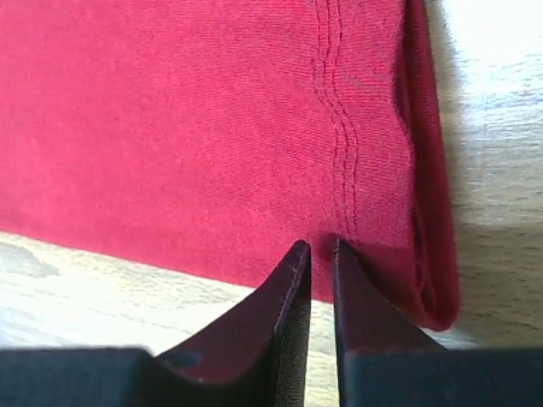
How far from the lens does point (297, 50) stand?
0.453 ft

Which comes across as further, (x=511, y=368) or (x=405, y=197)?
(x=405, y=197)

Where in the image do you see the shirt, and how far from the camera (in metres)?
[142, 50], 0.185 metres

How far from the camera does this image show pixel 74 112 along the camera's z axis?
0.748ft

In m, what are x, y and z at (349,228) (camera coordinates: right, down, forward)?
(0.020, 0.006, 0.142)

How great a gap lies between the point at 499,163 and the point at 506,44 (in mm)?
25

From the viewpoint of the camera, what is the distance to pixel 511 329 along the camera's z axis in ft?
0.401

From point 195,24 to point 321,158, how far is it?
5.7cm

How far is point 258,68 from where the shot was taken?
15.0 centimetres

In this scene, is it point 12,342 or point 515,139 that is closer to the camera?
point 515,139

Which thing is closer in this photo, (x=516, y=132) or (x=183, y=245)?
(x=516, y=132)

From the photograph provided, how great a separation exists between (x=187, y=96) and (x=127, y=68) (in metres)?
0.032

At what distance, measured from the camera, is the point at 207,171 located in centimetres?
17.9

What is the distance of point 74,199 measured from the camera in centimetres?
24.9

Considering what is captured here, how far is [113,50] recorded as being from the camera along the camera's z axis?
0.196 meters

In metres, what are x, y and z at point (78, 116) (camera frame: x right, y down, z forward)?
(-0.075, -0.034, 0.226)

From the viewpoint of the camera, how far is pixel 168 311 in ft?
0.751
